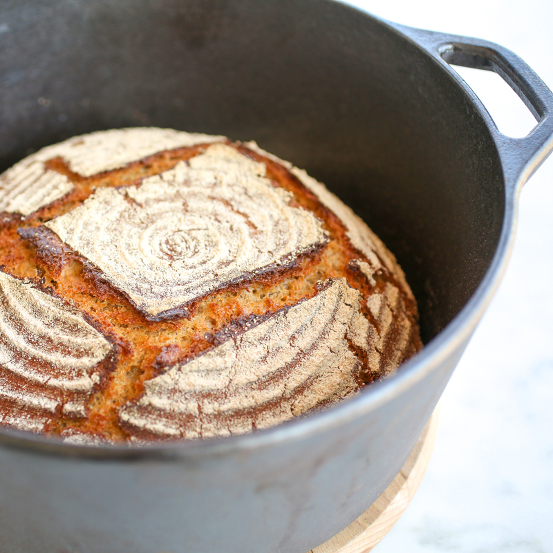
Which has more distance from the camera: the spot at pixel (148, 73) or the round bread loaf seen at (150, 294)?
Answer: The spot at pixel (148, 73) is more distant.
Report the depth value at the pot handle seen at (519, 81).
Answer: 339mm.
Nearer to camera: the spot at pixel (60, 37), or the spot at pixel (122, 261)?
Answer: The spot at pixel (122, 261) is closer.
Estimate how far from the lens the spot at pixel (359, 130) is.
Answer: Approximately 418mm.
